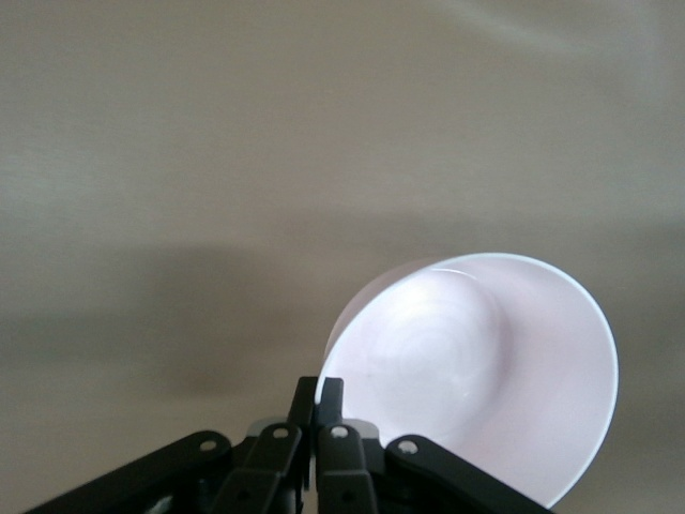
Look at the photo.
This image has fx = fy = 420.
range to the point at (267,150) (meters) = 0.326
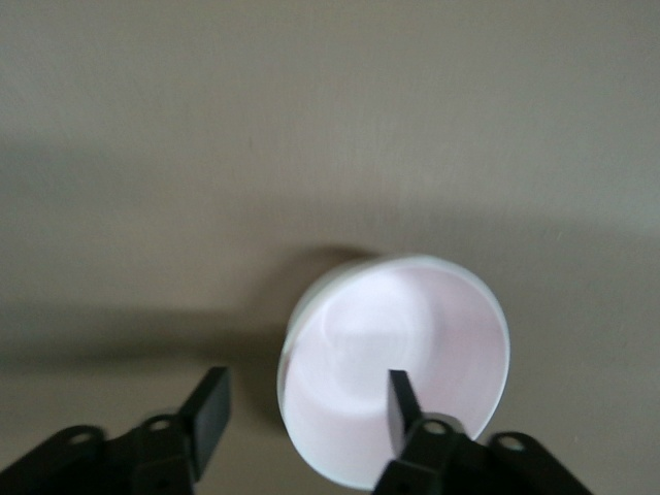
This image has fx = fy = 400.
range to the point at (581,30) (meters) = 0.235
